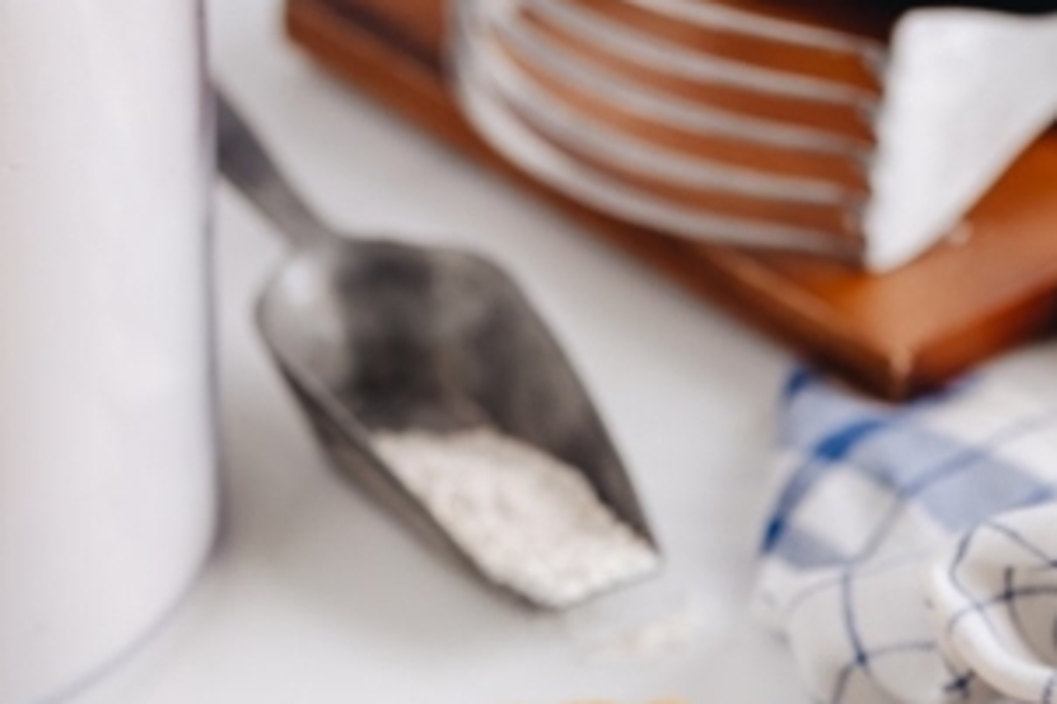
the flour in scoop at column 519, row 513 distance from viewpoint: 1030 mm
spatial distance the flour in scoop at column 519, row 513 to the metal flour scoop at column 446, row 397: 51 mm
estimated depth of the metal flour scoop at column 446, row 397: 1064 mm
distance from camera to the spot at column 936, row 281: 1084 mm
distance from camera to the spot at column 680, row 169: 1098 mm
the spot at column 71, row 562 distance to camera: 953 mm
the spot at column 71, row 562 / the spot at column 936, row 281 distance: 253 mm
